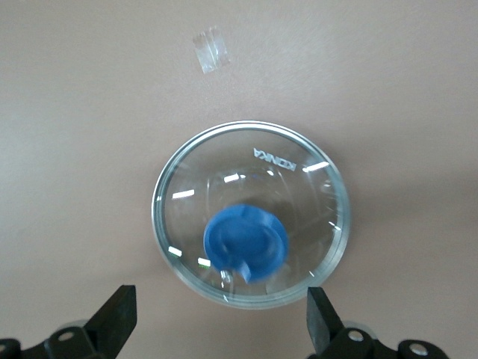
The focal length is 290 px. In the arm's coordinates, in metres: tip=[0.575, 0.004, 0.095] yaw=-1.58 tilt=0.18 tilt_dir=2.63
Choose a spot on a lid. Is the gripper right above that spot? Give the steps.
Lid: at (251, 211)
Going straight down, the gripper lands at: (237, 232)
Error right in the image ~ 0.012 m
Error up in the image ~ 0.017 m
Image right, in the arm's axes = (cos(yaw), sin(yaw)) = (cos(-1.58), sin(-1.58)) = (-0.009, -1.000)
Image up, in the arm's axes = (-sin(yaw), cos(yaw)) = (1.000, -0.009)
Move = error right * image right + error up * image up = 0.012 * (-0.009, -1.000) + 0.017 * (1.000, -0.009) = (0.017, -0.012) m
Goal = tip + move = (0.575, 0.004) + (0.017, -0.012) = (0.592, -0.008) m
Length of the move = sqrt(0.017**2 + (-0.012)**2) = 0.021 m
Lined up (within 0.02 m)? 0.021 >= 0.02, so no
